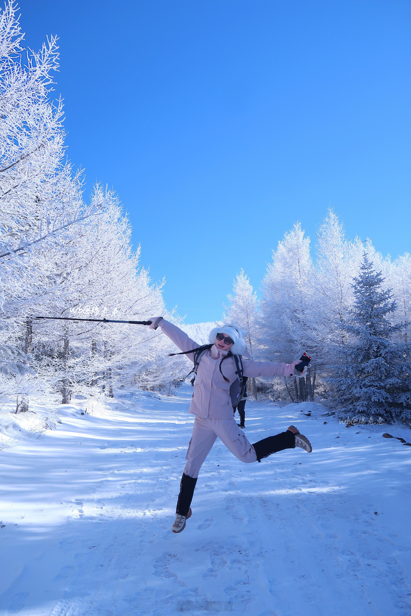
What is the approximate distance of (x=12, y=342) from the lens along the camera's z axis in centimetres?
651

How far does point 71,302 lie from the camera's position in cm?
895

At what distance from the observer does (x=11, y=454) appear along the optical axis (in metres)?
5.43

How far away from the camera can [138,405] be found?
52.1 feet

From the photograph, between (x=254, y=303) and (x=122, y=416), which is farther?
(x=254, y=303)

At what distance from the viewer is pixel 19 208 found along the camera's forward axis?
498 centimetres

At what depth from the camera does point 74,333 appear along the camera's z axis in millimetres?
9820

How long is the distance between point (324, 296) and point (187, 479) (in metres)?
13.5

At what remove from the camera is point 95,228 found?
445 inches

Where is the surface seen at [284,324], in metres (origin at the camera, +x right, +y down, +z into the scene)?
(4.53, 0.92, 18.62)

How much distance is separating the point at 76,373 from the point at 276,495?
6.55 metres

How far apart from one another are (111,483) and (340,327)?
30.4 ft

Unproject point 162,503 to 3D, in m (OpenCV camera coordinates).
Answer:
(-0.52, 2.38, 3.96)

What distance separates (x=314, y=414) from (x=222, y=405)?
967 cm

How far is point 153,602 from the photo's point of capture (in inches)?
87.0

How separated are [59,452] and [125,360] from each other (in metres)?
5.77

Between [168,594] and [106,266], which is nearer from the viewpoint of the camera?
[168,594]

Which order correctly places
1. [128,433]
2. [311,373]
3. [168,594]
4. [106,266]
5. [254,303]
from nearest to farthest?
1. [168,594]
2. [128,433]
3. [106,266]
4. [311,373]
5. [254,303]

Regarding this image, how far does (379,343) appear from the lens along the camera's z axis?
10.1 metres

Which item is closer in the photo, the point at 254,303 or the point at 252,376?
the point at 252,376

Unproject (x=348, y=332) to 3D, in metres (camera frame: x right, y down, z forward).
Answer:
(4.94, 0.85, 11.26)

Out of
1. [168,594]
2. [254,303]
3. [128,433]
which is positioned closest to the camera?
[168,594]

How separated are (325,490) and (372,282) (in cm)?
829
